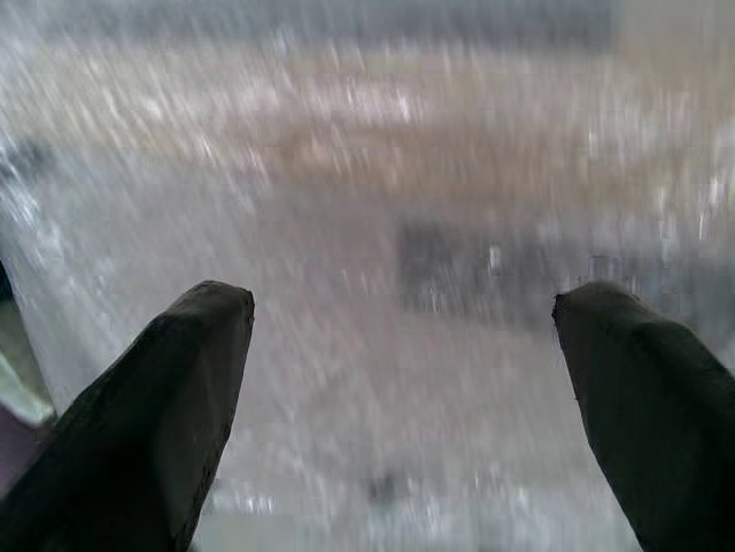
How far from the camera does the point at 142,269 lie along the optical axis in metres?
0.254

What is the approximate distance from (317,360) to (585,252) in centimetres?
13.4

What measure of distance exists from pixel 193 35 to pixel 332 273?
4.59 inches

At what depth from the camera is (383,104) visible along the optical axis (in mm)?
171

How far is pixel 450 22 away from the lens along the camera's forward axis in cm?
15.8

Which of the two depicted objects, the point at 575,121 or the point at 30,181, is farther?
the point at 30,181

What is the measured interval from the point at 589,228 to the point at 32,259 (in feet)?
1.054

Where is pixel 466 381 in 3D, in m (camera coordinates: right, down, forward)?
(0.045, 0.050, 0.210)

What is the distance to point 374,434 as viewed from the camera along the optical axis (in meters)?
0.241

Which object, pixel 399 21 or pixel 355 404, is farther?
pixel 355 404

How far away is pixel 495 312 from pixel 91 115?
21.3 cm

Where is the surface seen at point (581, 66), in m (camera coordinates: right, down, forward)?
(0.068, -0.064, 0.146)

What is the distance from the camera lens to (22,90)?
24.1cm

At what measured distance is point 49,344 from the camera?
0.328 m

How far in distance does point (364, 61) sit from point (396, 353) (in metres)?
0.125

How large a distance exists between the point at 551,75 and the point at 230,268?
0.162 m

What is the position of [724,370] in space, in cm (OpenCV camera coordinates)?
(5.0, 1.4, 6.5)

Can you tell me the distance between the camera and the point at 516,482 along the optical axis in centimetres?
22.3

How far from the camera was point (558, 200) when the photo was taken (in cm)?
16.1

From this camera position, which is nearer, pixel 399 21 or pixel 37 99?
pixel 399 21

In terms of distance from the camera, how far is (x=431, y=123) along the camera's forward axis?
0.167 m
